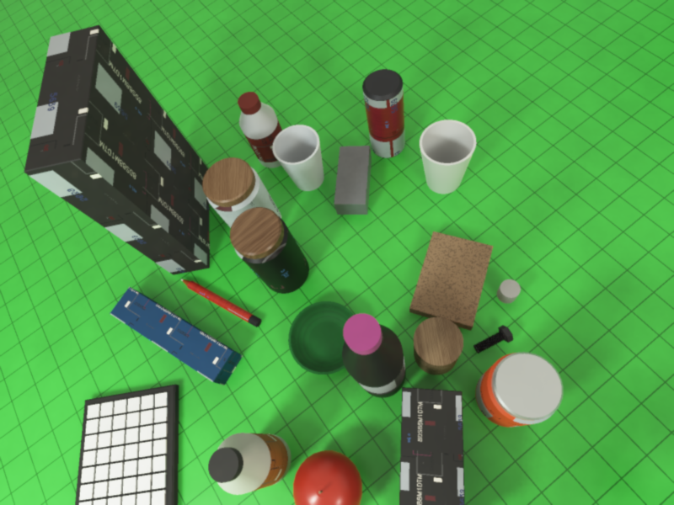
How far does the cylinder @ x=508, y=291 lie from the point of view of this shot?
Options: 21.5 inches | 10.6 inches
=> 21.5 inches
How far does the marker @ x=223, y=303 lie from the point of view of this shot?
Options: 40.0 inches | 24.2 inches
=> 24.2 inches
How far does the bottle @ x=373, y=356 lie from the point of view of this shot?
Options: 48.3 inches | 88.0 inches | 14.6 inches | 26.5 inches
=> 14.6 inches
